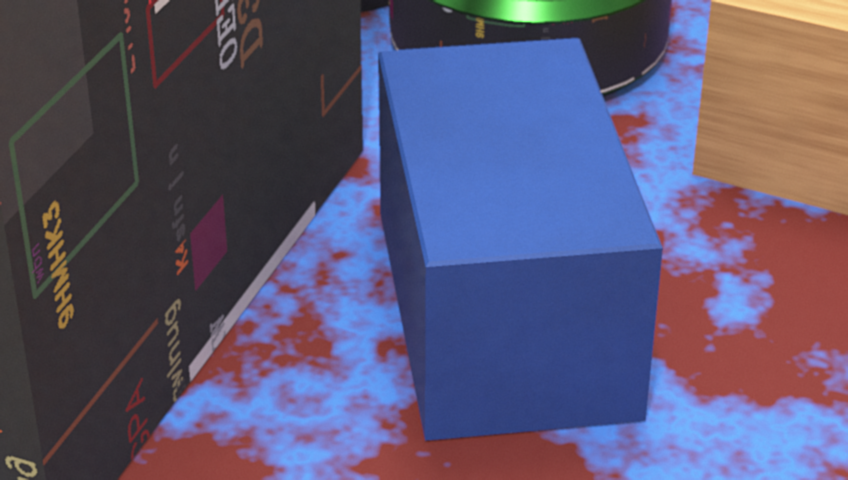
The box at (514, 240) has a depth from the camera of 39.7 centimetres.
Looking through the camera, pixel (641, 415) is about 42.5 centimetres away.
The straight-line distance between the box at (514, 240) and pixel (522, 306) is 1.5 centimetres.
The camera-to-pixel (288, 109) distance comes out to 45.7 centimetres.
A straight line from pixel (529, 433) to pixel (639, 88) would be 15.5 centimetres long.
